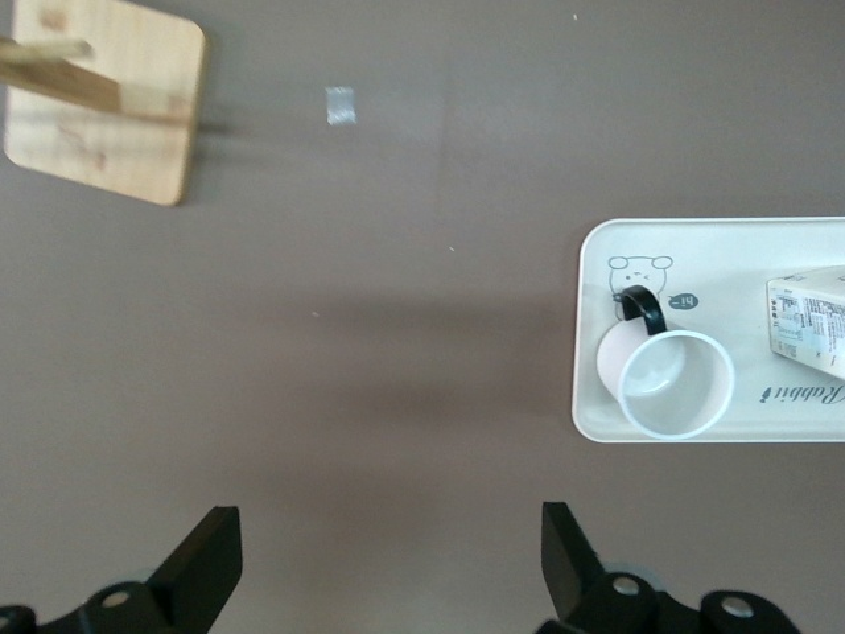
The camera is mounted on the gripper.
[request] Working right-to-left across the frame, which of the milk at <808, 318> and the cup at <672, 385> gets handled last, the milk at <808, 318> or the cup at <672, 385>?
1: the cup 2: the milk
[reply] 1
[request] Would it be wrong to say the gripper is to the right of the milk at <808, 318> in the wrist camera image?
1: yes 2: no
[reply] 1
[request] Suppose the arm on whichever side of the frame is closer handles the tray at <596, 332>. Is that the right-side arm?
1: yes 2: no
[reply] 1
